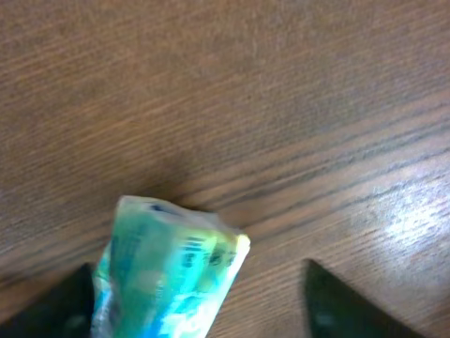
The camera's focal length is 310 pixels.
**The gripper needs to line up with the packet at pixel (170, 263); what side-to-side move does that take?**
left: 0.9 cm

